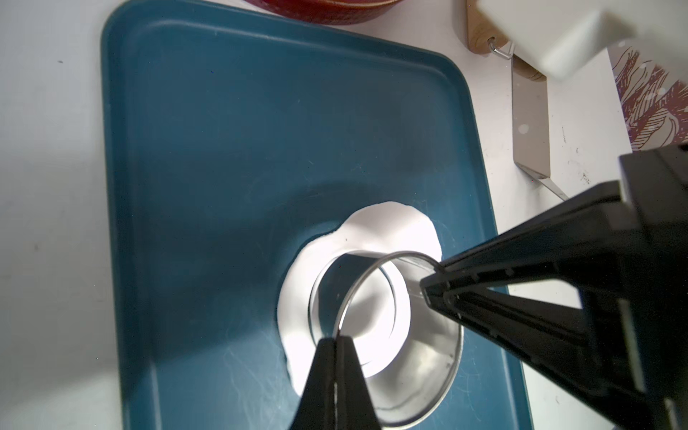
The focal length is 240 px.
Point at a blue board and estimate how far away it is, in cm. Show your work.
Location: (276, 123)
Edges: (110, 219), (490, 202)
Size in pixels = sqrt((490 - 110)**2 + (219 - 202)**2) = 380 px
Actual size ~ 27.1 cm
Distance = focal length * actual size / size in pixels = 240 * 27.1 / 380 = 17.1 cm
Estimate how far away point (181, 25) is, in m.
0.14
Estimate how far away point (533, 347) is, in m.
0.09
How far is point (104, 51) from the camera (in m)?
0.12
